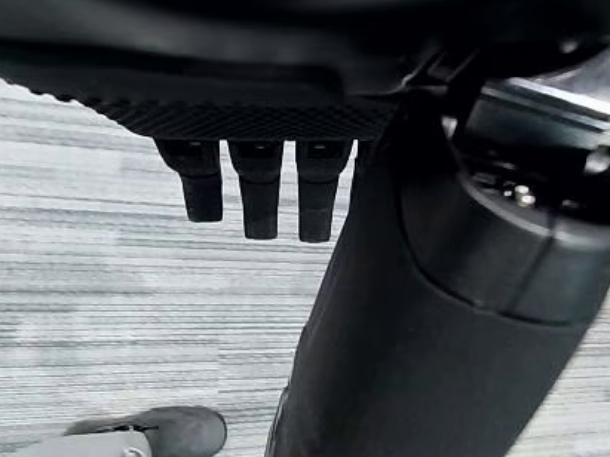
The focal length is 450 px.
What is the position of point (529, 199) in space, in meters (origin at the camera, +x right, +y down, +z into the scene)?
(0.025, -0.003, 0.051)

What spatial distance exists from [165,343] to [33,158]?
0.918ft

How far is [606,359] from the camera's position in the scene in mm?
757

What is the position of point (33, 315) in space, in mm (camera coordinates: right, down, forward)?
(-316, 101, 526)

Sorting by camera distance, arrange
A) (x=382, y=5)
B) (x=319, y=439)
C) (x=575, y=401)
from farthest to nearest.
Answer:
(x=575, y=401), (x=319, y=439), (x=382, y=5)

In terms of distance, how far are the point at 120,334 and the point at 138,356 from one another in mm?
34

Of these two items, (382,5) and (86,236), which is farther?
(86,236)

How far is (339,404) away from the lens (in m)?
0.073

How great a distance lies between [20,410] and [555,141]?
61.4 centimetres

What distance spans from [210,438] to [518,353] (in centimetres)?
55.5

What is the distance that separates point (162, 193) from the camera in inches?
22.82

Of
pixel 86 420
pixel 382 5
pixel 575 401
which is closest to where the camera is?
pixel 382 5

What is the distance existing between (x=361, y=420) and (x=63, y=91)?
6.6 centimetres

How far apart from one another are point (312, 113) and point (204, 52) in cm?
2.5

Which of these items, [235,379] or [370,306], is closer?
[370,306]

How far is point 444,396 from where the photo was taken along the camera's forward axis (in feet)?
0.204

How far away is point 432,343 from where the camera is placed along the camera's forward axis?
2.31 inches

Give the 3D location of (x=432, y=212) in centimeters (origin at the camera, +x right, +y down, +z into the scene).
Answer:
(1.5, -0.2, 5.3)

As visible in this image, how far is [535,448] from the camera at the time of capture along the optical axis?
0.683 m

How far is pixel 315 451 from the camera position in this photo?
8.0 cm

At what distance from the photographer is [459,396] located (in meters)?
0.062

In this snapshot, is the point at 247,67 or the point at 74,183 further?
the point at 74,183

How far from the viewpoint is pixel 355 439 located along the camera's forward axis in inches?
2.89
